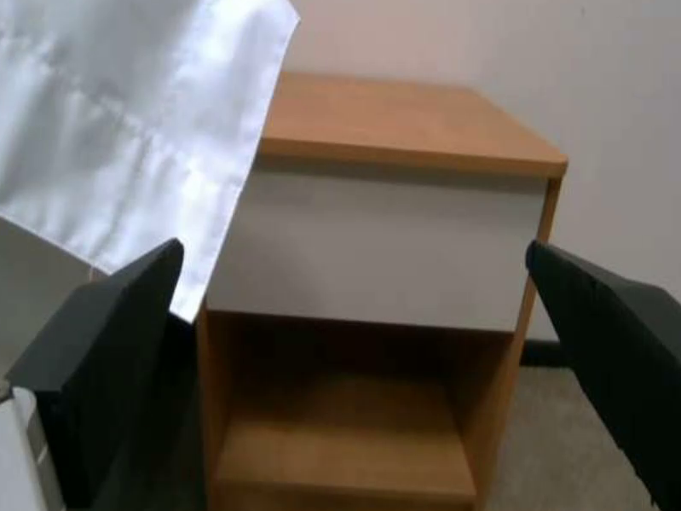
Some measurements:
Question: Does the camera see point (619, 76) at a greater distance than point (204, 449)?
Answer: Yep.

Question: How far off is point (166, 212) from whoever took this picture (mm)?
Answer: 164 mm.

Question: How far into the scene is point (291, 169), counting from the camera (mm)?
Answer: 413 mm.

